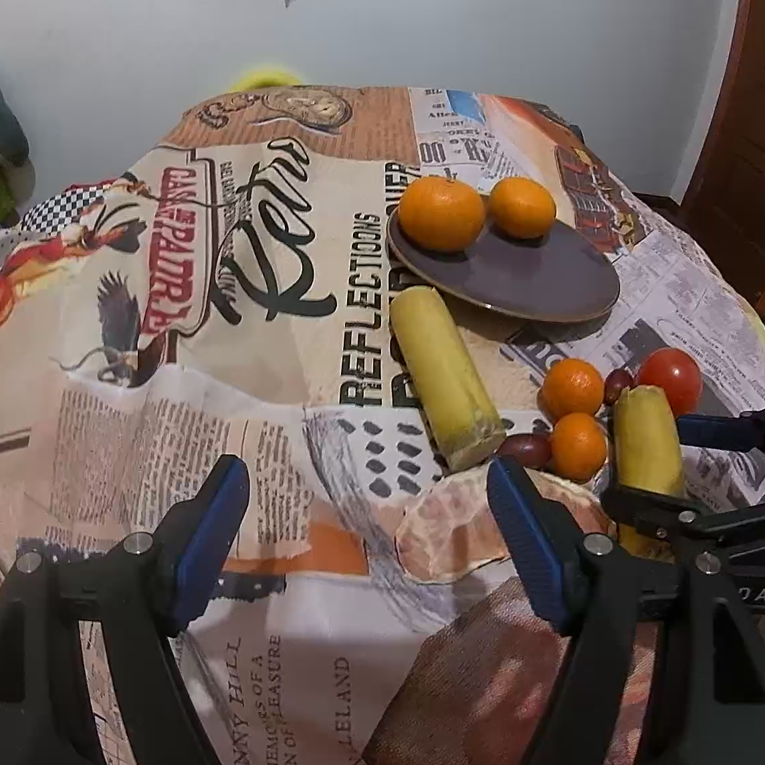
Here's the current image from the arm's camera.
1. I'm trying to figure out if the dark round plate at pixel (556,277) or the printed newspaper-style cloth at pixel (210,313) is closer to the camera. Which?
the printed newspaper-style cloth
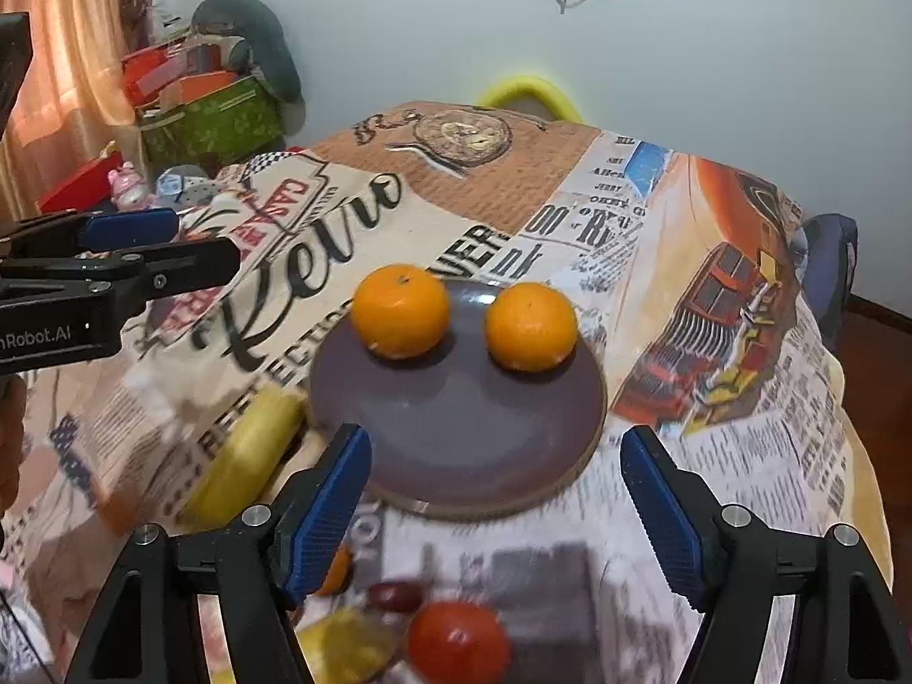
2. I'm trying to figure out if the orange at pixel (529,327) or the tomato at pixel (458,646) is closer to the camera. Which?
the tomato
